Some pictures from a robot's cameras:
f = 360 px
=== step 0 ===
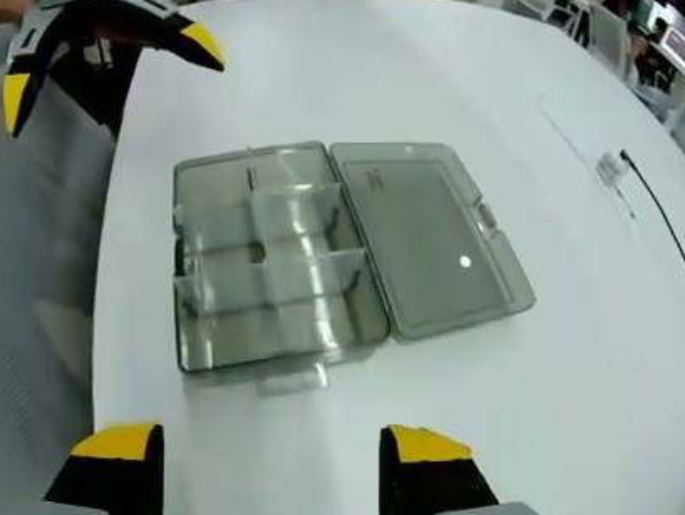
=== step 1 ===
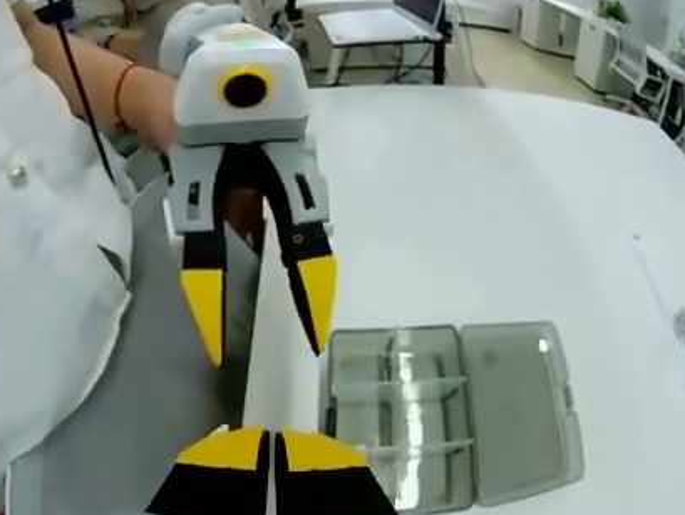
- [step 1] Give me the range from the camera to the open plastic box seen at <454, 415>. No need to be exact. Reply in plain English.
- It's about 283 millimetres away.
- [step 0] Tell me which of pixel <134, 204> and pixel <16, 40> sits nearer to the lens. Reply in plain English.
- Should be pixel <16, 40>.
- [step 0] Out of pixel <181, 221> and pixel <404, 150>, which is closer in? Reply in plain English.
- Pixel <181, 221>.
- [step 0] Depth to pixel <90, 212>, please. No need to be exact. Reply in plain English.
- Approximately 271 millimetres.
